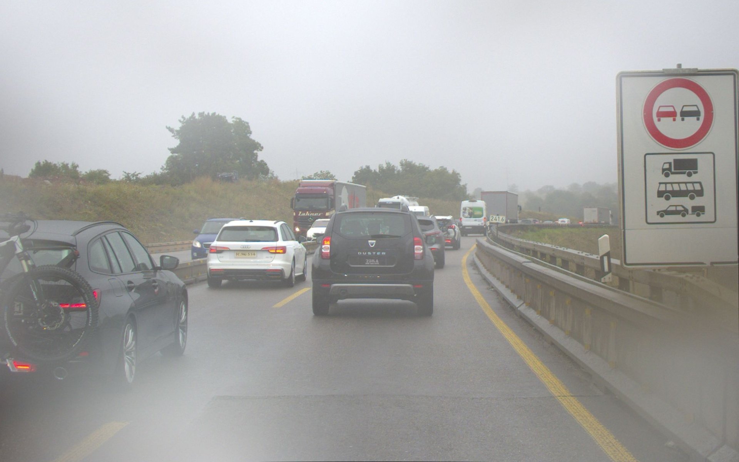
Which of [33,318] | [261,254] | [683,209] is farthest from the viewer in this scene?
[261,254]

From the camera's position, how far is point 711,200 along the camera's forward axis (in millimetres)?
13373

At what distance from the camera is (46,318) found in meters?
9.26

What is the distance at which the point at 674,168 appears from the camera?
13.4 meters

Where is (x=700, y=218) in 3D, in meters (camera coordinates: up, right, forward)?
(0.08, 3.38, 13.39)

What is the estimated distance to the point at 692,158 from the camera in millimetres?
13379

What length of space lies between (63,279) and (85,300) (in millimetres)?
227

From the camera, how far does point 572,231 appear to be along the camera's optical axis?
44.6 ft

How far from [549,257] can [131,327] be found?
5620mm

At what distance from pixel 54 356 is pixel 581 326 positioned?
19.8 ft

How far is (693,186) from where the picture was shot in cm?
1336

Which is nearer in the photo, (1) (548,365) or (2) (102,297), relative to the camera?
(2) (102,297)

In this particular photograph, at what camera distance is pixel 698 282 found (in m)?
13.4

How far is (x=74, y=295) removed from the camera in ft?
30.4

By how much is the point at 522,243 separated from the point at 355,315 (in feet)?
17.8

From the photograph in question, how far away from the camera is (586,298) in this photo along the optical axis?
1356 centimetres

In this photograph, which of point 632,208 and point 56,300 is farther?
point 632,208

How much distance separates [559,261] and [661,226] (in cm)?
109

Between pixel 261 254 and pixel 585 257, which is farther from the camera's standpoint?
pixel 261 254

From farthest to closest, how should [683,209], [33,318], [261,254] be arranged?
1. [261,254]
2. [683,209]
3. [33,318]

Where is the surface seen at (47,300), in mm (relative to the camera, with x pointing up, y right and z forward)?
(-515, -2250, 9277)

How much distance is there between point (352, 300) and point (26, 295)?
10.1 metres

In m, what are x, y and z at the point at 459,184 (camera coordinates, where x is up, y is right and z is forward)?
(0.43, 0.96, 13.74)
